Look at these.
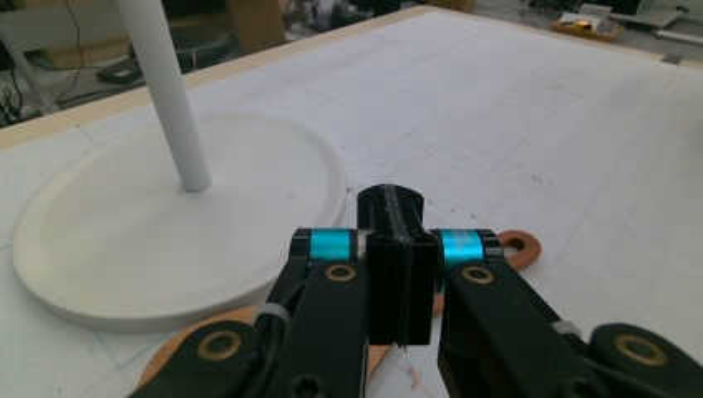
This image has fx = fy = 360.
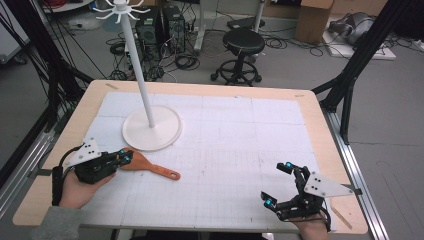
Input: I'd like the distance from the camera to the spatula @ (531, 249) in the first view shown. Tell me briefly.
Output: Somewhere near 0.214 m.
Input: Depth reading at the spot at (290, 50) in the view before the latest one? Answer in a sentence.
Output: It's roughly 0.488 m from the lens.
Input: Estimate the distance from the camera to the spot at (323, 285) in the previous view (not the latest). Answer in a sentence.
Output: It's roughly 0.060 m from the lens.
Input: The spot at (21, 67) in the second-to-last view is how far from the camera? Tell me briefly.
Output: Around 1.465 m.
